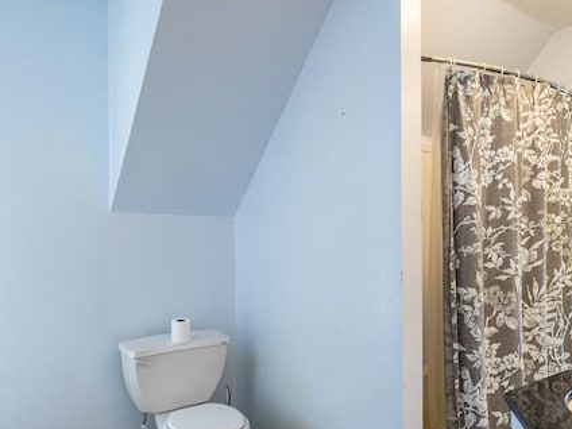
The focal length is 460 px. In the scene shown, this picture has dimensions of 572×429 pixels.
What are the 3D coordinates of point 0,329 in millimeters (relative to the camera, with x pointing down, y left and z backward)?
(498, 1215, -2049)

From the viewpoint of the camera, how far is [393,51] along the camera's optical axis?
1616 mm

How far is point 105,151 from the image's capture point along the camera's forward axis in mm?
2331

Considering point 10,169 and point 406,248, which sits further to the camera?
point 10,169

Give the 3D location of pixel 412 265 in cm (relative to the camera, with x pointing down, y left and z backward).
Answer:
(18, -45, -160)

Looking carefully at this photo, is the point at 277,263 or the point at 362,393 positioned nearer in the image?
the point at 362,393

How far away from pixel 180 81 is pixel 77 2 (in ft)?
2.55

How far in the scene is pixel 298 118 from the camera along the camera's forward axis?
7.03 feet

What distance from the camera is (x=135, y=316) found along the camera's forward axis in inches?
92.7

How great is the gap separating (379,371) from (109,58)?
6.31 ft

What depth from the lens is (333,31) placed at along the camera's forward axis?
6.33 ft

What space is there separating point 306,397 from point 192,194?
1.17 metres

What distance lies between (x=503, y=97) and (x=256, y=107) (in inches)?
43.6

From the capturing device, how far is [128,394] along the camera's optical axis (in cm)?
228

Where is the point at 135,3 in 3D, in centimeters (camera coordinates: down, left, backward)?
(-88, 62, -202)

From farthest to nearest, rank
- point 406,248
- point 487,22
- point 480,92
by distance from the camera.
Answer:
point 487,22, point 480,92, point 406,248

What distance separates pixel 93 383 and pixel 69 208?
844 millimetres

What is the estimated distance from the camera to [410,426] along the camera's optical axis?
1.58m

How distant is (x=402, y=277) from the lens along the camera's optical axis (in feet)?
5.18

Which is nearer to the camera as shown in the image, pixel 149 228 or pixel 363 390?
pixel 363 390

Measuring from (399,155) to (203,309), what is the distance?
1.47 metres

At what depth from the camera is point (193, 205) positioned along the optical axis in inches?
98.2

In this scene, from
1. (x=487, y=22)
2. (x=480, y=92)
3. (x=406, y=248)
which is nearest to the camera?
(x=406, y=248)
